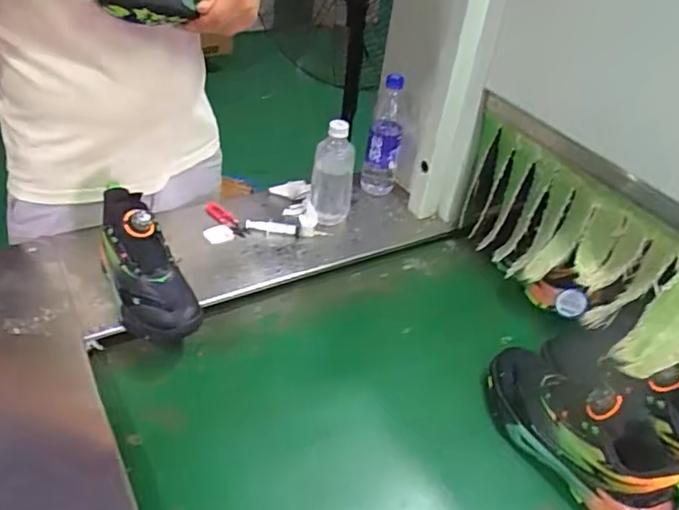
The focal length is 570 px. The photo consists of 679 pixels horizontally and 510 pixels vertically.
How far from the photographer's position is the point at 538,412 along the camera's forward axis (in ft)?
2.264

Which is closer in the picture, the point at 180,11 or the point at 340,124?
the point at 180,11

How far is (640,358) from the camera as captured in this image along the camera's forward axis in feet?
2.280

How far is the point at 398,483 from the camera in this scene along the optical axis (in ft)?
2.176

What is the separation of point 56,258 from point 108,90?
29.7 cm

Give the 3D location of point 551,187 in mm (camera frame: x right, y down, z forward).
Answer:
(303, -97, 816)

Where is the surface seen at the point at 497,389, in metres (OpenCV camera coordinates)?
(0.204, 0.174, 0.739)

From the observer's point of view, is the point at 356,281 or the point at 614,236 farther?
the point at 356,281

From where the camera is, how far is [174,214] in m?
0.950

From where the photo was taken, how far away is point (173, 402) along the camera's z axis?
721 mm

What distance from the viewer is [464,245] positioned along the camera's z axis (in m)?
0.996

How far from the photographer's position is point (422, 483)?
26.24 inches

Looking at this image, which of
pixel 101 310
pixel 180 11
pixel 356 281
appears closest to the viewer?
pixel 180 11

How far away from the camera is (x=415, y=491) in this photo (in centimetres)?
66.0

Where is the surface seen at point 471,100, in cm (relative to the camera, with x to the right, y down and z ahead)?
(22.5, -26.3, 97.6)

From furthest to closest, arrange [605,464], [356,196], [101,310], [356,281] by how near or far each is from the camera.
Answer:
[356,196], [356,281], [101,310], [605,464]

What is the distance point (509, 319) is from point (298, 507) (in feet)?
1.417

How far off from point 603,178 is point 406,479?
45.5 centimetres

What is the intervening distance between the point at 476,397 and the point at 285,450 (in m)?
0.259

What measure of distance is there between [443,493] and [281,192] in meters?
0.562

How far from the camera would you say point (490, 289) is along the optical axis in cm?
93.0

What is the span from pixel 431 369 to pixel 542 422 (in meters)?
0.152

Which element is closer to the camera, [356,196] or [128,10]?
[128,10]
